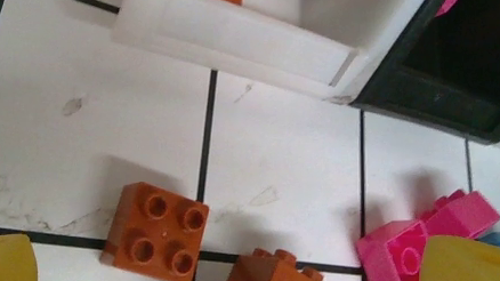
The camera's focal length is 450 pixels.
If this photo were flipped left to right, which half would the black rectangular bin @ <465, 72> appear in, right or left? Answer: left
Suppose a toy car drives from the brown-orange plastic brick @ <155, 235> straight to the photo's right side. Does it have to cross the middle of the photo? Answer: yes
